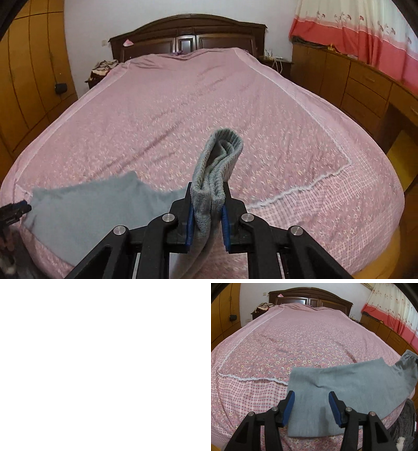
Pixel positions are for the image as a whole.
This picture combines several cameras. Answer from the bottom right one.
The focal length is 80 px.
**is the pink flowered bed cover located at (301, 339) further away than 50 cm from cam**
no

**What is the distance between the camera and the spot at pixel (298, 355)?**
27.3 cm

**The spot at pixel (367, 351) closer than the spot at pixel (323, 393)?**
no

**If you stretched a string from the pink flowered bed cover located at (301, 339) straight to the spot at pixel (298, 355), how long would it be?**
11.6 cm

